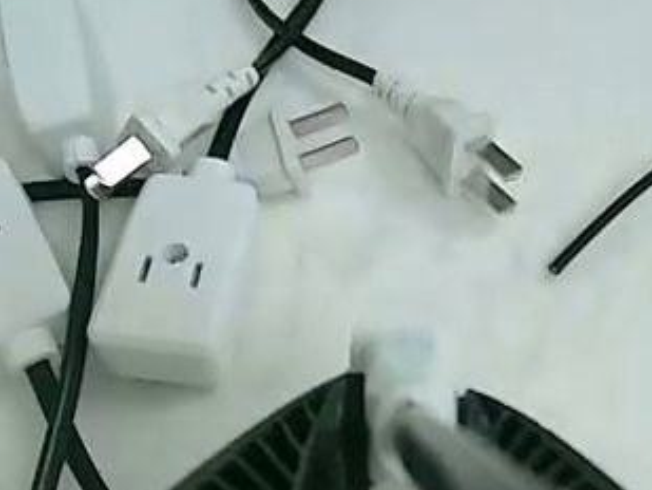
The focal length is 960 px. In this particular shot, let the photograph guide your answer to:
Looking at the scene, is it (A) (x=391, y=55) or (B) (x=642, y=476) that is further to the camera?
(A) (x=391, y=55)

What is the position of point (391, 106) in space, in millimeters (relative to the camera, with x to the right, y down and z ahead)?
(18, -39, 269)

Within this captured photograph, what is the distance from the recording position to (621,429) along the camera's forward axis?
0.705ft

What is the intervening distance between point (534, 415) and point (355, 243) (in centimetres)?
6.5

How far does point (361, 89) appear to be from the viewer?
27.8cm

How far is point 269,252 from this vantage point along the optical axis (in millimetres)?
252

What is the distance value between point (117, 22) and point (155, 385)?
0.411 ft

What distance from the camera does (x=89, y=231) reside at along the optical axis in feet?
0.817

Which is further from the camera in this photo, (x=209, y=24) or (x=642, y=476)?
(x=209, y=24)

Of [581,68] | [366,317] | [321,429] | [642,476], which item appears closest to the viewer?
[321,429]

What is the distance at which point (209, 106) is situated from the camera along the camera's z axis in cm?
26.2

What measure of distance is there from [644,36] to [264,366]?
0.148m

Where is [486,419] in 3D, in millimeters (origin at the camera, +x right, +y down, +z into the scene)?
(20, 22, 120)

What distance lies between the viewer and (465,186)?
255 mm

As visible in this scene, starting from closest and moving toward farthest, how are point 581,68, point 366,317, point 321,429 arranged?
point 321,429 → point 366,317 → point 581,68

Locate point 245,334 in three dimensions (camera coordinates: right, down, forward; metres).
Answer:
(-0.020, 0.022, 0.240)

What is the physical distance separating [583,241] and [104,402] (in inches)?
4.88

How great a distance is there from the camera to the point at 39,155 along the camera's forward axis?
28.0cm

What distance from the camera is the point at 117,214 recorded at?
0.261 meters

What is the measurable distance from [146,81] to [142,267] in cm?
8.3

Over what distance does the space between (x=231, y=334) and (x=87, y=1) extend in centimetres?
14.0

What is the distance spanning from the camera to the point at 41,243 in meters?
0.243
